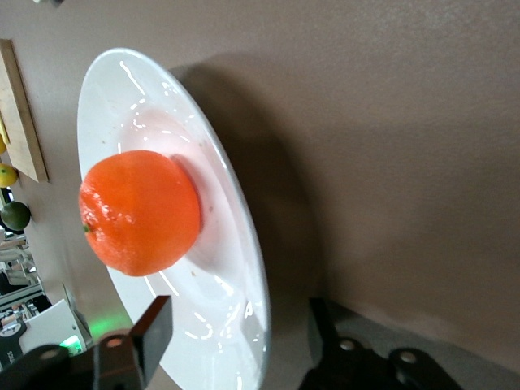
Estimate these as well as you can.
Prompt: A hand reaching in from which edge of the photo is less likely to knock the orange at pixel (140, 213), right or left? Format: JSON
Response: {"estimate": "right"}

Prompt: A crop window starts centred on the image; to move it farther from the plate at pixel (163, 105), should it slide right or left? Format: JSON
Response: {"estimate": "right"}

